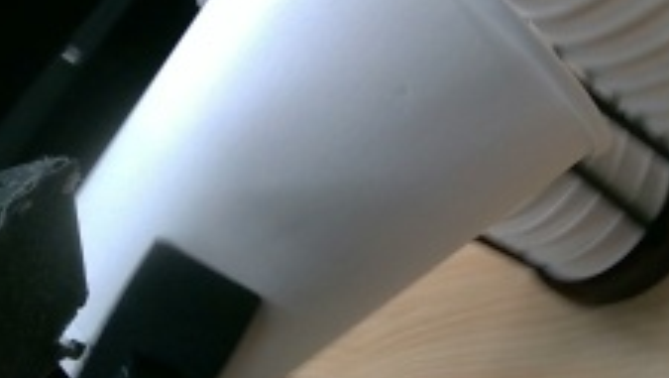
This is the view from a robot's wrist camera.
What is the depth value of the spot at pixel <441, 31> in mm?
98
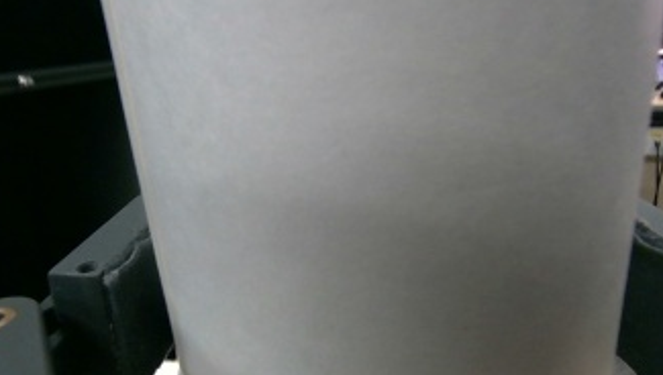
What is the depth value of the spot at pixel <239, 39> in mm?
42
